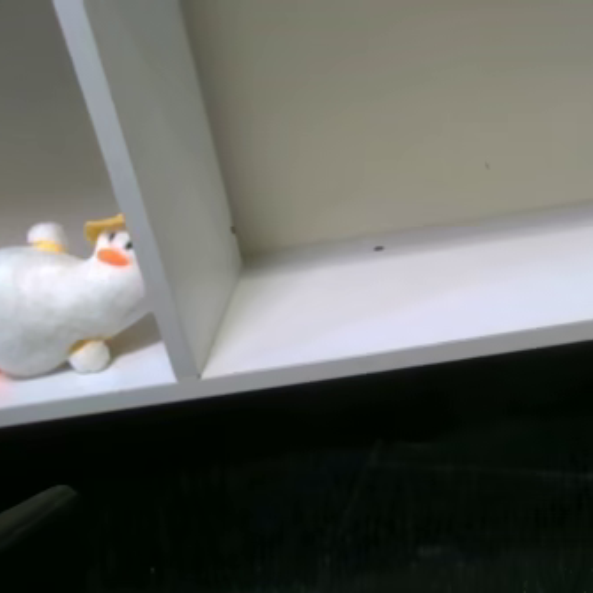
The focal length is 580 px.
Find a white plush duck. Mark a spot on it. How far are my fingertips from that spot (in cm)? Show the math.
Where the fingertips would meet: pixel (365, 502), depth ≈ 9.9 cm
White plush duck: pixel (45, 301), depth ≈ 33.4 cm
Ahead = object depth - fingertip depth = 33.4 - 9.9 = 23.5 cm
Right of the fingertips ≈ -18.5 cm
Down from the fingertips ≈ -4.4 cm
Distance = sqrt(ahead^2 + right^2 + down^2) = sqrt(23.5^2 + (-18.5)^2 + (-4.4)^2) = 30.2 cm
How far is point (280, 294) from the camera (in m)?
0.405
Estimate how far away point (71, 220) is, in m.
0.448
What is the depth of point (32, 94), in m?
0.411
